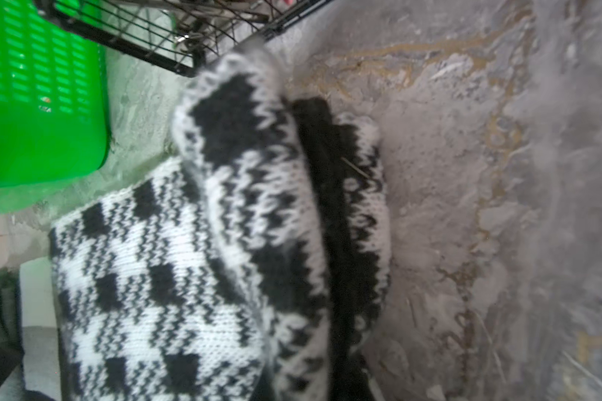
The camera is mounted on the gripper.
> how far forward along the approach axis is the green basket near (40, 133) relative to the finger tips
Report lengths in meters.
0.133m
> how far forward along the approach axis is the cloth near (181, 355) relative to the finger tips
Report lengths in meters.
0.016m
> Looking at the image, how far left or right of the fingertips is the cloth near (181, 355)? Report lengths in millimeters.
left by 67mm
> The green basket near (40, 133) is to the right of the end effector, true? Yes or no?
no
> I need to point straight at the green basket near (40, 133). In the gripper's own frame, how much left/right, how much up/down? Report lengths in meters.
left by 0.218m, up by 0.045m
